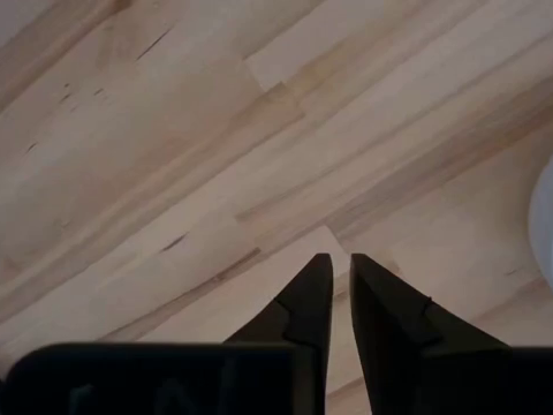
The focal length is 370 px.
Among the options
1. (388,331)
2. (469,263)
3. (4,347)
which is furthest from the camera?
(4,347)

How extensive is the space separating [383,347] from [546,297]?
0.271 m

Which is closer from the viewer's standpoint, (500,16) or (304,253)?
(500,16)

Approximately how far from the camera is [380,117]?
0.771 feet

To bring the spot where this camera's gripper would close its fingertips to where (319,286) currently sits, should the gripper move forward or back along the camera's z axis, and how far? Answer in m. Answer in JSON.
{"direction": "back", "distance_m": 0.027}

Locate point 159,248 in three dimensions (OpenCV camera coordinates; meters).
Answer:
(-0.084, 0.030, 0.281)

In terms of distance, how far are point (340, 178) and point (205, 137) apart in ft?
0.306

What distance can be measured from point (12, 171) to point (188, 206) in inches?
4.74

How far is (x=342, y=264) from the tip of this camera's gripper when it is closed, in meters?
0.168

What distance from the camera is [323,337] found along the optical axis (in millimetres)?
67

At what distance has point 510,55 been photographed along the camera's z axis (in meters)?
0.215

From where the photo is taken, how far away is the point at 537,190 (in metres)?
0.215

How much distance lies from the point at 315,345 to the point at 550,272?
7.95 inches

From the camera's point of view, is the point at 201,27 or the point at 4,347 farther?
the point at 4,347

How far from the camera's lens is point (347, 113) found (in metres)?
0.237

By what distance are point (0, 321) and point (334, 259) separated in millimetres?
269

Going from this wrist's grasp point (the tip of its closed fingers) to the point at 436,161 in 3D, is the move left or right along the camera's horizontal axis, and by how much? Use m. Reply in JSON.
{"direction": "right", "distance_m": 0.086}

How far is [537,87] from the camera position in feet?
0.718

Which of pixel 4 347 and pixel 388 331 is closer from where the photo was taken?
pixel 388 331

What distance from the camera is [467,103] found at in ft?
0.743

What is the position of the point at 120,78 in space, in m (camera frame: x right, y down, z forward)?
(-0.097, -0.080, 0.243)

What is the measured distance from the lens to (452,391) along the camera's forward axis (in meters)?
0.046

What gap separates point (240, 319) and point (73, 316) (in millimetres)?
132

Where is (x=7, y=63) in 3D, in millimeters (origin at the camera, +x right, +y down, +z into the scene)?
(-165, -89, 246)

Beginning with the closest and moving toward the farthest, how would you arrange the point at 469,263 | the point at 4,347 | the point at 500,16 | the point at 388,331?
1. the point at 388,331
2. the point at 500,16
3. the point at 469,263
4. the point at 4,347

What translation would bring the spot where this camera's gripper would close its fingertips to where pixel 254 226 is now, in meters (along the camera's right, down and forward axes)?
(-0.036, -0.007, 0.161)

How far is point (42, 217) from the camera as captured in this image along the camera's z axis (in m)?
0.280
